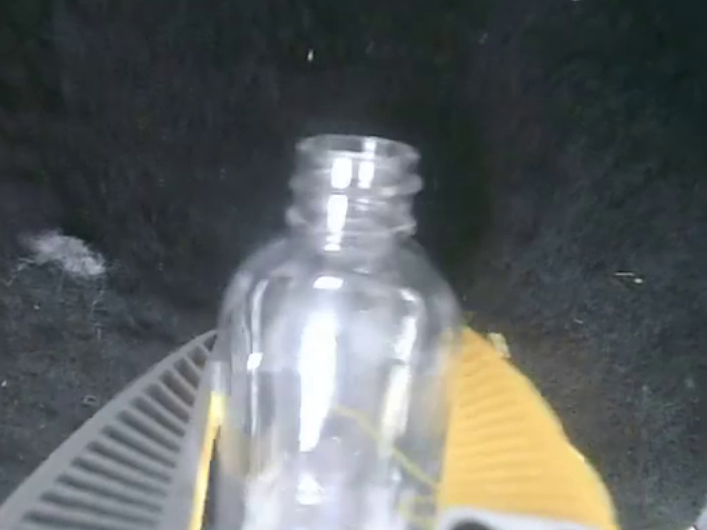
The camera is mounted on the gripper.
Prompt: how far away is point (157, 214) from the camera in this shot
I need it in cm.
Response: I'd estimate 11.9 centimetres.

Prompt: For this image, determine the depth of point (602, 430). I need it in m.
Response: Looks like 0.140 metres.

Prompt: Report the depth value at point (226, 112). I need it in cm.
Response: 11.1 centimetres, roughly.

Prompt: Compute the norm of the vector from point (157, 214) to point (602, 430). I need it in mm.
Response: The distance is about 107 millimetres.

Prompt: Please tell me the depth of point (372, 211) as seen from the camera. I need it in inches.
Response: 4.3 inches.

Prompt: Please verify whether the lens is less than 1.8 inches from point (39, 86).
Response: No

